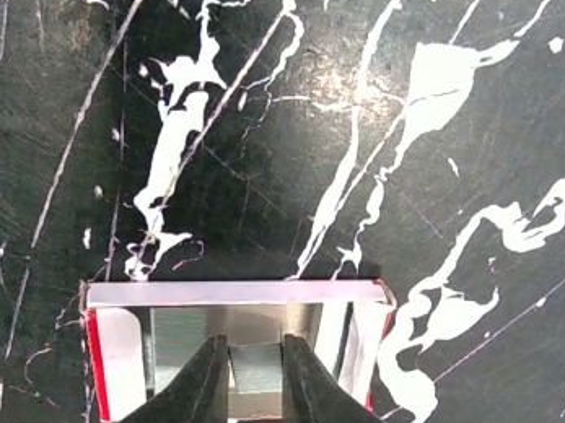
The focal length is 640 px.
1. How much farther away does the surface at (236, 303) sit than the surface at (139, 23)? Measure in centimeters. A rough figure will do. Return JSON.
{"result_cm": 3}
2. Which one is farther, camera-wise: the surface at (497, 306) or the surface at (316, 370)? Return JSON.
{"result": "surface at (497, 306)"}
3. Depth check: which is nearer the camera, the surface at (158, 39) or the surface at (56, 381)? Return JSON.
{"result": "surface at (158, 39)"}
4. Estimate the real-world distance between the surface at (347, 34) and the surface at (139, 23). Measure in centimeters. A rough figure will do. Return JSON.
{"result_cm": 4}
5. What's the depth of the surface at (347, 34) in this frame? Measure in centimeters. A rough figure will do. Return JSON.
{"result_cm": 12}
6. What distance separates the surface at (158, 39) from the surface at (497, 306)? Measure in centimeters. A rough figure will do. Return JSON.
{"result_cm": 10}
